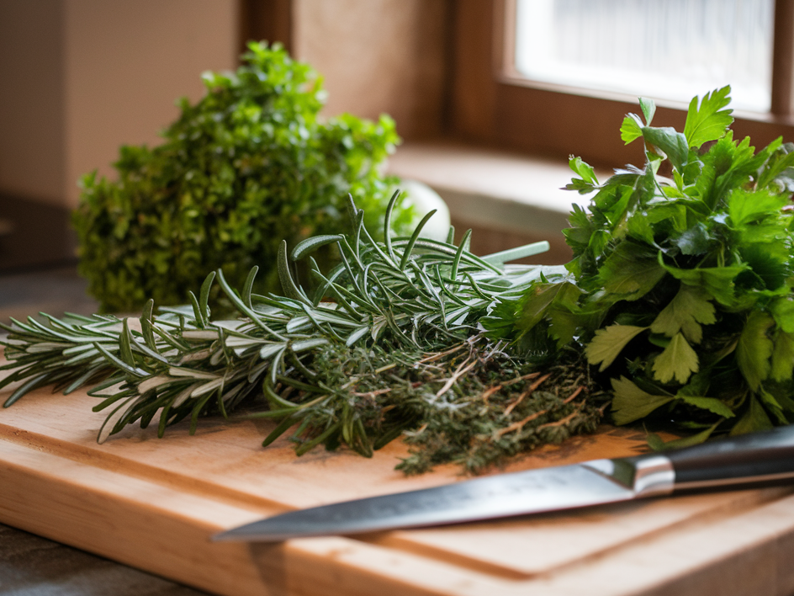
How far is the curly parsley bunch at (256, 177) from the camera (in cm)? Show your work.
Edges: (87, 288), (395, 125)
Real span ~ 18.7 cm
Span in the image = sqrt((395 - 87)**2 + (288 - 125)**2) = 348 px
Focal length ~ 2480 px
Depth = focal length * real span / span in the image = 2480 * 18.7 / 348 = 133.3 cm
